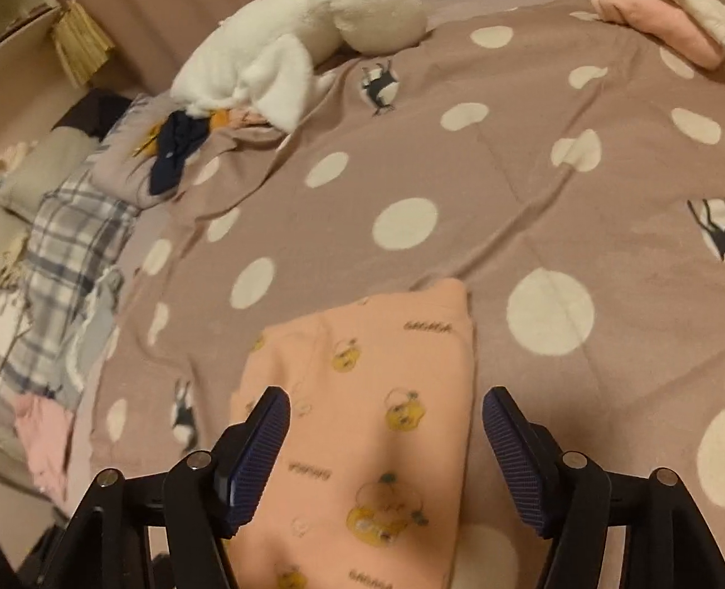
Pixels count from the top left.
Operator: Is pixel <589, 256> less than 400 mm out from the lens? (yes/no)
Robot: Yes
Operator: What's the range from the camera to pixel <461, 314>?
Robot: 221 mm
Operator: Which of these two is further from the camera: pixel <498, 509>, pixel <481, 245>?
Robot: Pixel <481, 245>
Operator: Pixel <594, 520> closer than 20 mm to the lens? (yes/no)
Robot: No
